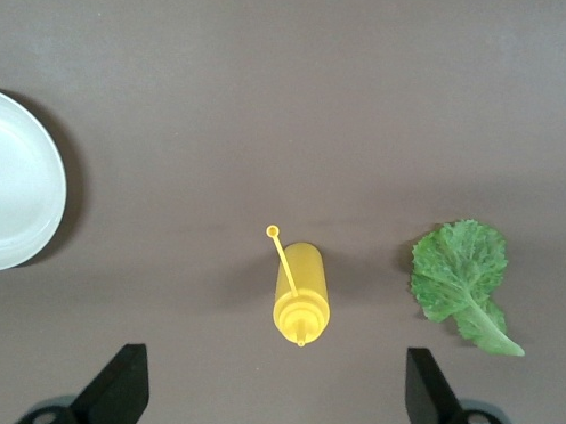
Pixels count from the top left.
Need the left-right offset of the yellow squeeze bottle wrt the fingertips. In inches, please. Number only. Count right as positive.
+0.2
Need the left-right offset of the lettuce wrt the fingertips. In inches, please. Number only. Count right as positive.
+7.2
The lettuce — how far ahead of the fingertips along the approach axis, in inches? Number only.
12.7
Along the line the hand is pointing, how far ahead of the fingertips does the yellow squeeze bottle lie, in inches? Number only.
7.8
